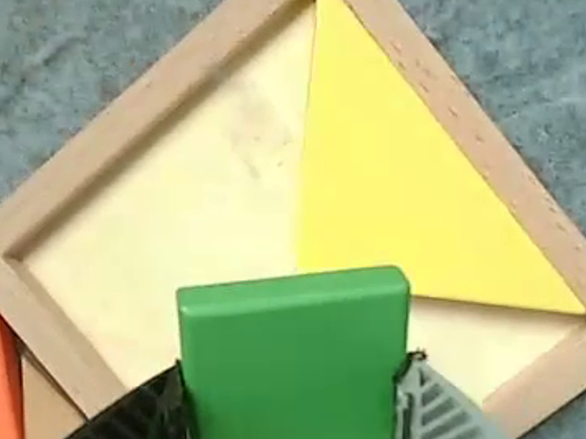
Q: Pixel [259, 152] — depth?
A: From where the picture was taken, pixel [259, 152] is about 18.1 centimetres away.
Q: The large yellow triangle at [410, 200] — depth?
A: From where the picture was taken, the large yellow triangle at [410, 200] is about 17.4 centimetres away.
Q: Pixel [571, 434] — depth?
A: From where the picture was taken, pixel [571, 434] is about 18.4 centimetres away.
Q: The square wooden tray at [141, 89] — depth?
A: From where the picture was taken, the square wooden tray at [141, 89] is about 17.5 centimetres away.
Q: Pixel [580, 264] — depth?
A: From where the picture was taken, pixel [580, 264] is about 17.3 centimetres away.
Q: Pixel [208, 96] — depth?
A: From where the picture was taken, pixel [208, 96] is about 18.1 centimetres away.
